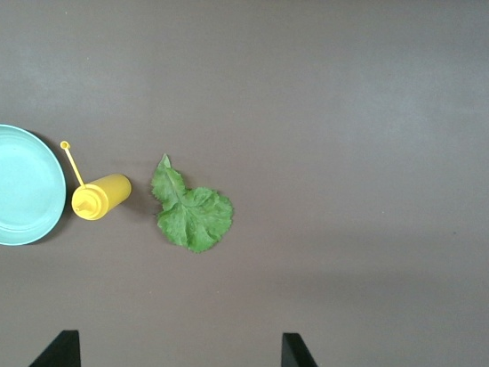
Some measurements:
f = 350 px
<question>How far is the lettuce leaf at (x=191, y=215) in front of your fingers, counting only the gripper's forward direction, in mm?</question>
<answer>415 mm.</answer>
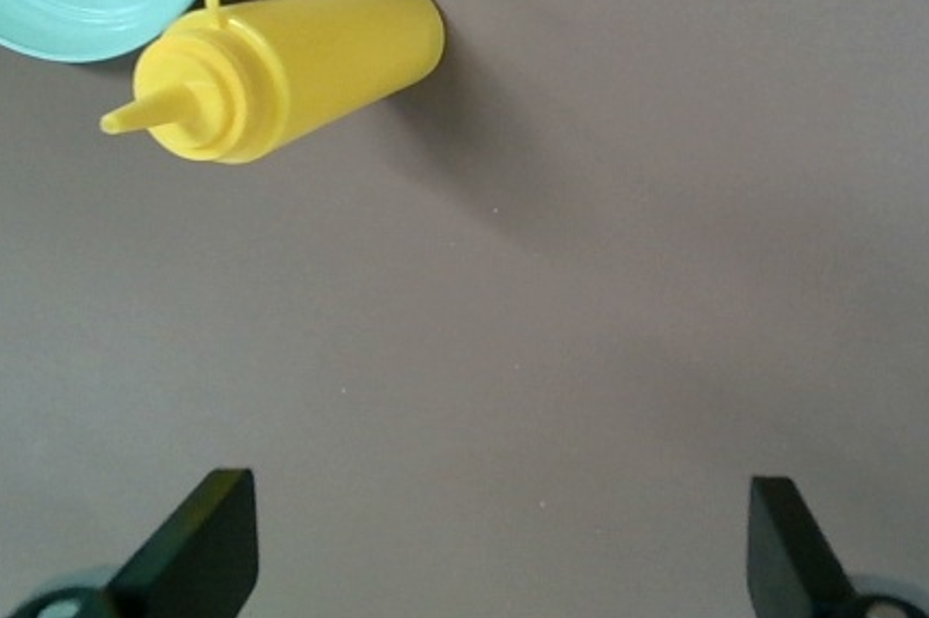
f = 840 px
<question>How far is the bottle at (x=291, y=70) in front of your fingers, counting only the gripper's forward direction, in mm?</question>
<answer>103 mm.</answer>
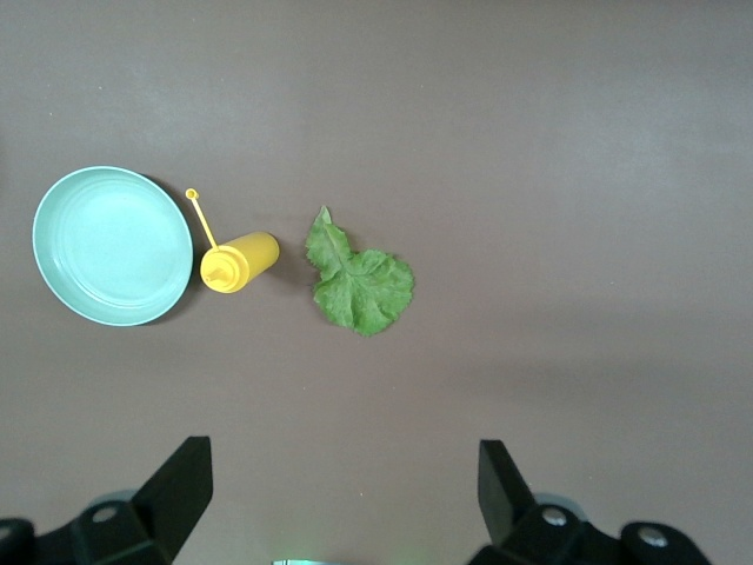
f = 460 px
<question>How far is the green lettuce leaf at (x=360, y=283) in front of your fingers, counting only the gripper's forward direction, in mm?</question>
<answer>414 mm.</answer>
